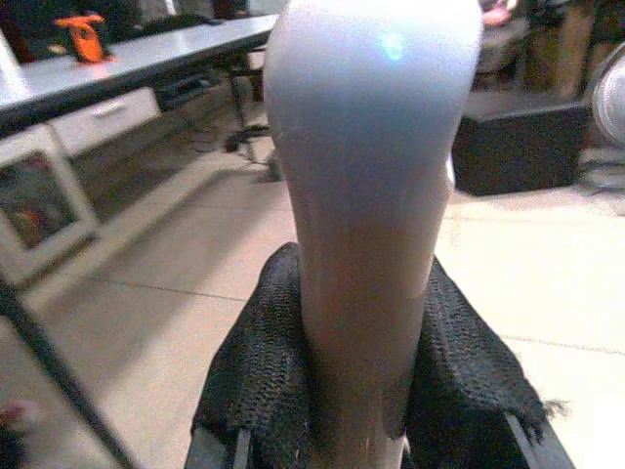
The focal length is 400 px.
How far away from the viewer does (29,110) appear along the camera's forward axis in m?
0.477

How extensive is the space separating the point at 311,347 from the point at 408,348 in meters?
0.015

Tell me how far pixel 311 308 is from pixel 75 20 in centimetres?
93.3

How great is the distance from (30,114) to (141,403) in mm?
593

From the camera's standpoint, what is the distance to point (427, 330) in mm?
64

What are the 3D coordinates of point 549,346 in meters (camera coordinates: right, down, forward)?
(0.471, 0.224, 0.803)

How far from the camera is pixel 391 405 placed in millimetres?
67

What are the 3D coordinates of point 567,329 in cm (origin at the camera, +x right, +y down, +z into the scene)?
(52.6, 19.7, 82.9)

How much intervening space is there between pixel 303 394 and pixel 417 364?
20mm

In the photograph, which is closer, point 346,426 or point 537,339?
point 346,426

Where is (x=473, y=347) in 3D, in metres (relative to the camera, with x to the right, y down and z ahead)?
(0.024, 0.017, 0.061)

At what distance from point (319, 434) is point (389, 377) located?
0.017m

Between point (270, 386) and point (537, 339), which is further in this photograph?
point (537, 339)

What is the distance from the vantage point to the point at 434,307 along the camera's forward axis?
0.066m

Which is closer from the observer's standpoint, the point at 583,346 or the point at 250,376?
the point at 250,376

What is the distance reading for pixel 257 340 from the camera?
0.203 feet

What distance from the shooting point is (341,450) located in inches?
2.71

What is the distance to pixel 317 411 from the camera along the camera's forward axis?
0.067m

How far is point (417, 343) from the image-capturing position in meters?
0.065

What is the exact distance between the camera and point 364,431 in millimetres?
68

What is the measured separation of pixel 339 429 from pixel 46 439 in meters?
0.971
